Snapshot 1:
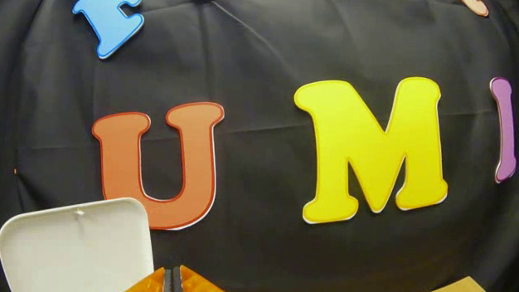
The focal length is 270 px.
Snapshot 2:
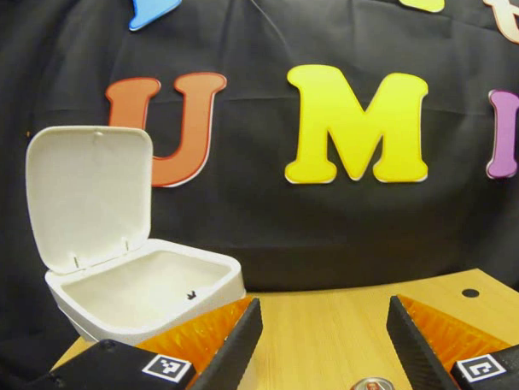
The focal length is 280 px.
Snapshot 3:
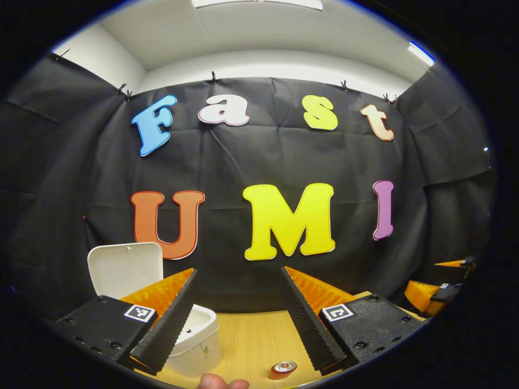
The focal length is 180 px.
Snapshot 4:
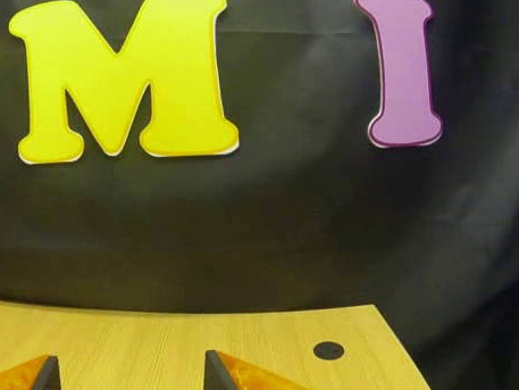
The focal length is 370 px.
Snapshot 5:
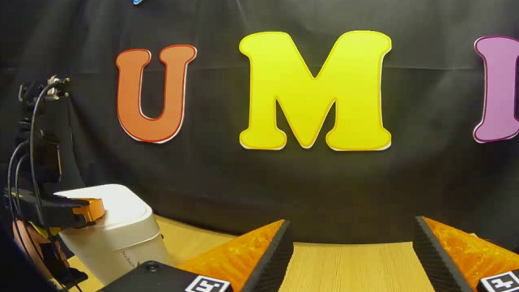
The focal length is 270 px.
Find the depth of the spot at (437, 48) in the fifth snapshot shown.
17.6 inches.

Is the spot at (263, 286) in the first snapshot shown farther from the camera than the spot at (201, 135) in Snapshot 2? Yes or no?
No.

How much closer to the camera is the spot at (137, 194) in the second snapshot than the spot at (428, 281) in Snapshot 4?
12.4 inches.

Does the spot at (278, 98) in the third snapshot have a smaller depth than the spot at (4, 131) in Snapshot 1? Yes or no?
No.

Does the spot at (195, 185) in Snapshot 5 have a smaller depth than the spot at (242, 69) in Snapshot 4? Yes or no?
No.

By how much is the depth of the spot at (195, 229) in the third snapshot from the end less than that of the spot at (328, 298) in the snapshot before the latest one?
5.4 inches.

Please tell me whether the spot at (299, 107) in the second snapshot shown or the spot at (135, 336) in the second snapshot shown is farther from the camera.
The spot at (299, 107) in the second snapshot shown.

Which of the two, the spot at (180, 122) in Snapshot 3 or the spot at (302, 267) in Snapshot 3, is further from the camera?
The spot at (180, 122) in Snapshot 3.

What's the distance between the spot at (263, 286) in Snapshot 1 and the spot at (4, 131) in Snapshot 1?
32.5 inches.

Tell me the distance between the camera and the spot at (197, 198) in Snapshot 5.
28.8 inches.

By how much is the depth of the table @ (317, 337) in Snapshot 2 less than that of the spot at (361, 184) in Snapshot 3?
5.5 inches.

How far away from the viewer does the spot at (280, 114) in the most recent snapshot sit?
22.9 inches.

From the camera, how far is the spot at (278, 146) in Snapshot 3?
26.9 inches.

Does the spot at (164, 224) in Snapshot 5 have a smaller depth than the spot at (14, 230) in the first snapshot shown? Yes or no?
No.

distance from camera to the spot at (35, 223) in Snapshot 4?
20.8 inches.

